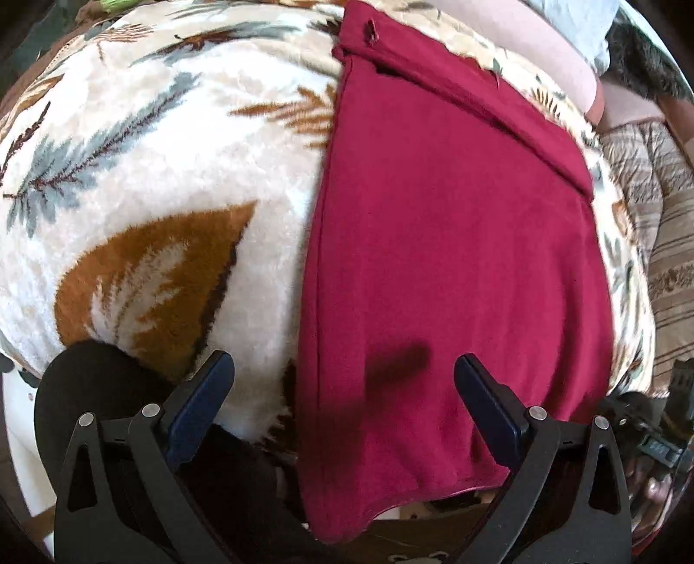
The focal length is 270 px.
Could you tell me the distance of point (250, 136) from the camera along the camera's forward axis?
0.135 metres

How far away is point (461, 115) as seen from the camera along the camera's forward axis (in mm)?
188

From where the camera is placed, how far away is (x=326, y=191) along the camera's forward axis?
0.128m

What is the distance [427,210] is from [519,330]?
0.331 ft

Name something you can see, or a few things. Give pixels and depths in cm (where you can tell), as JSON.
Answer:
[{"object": "pink cushion", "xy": [541, 57]}, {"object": "leaf-patterned blanket", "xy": [152, 173], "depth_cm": 11.3}, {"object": "dark red garment", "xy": [456, 260], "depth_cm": 14.7}]

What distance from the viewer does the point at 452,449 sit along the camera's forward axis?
4.82 inches

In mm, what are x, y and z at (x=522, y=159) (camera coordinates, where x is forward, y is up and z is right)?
(204, 127, 181)

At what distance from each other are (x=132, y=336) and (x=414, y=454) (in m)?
0.160

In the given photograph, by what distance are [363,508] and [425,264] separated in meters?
0.136

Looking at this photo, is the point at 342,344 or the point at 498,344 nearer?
the point at 342,344

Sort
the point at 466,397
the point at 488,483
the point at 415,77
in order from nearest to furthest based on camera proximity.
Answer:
the point at 466,397 < the point at 488,483 < the point at 415,77

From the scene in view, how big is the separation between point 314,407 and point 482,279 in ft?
0.397

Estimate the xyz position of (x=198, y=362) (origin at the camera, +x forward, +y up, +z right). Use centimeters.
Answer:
(11.5, -3.8, -7.1)

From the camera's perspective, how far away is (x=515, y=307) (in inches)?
5.97

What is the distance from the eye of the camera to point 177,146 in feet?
0.394

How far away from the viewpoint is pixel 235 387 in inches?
4.70

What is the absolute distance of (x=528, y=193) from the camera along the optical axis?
187 millimetres

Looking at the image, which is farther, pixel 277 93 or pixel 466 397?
pixel 277 93
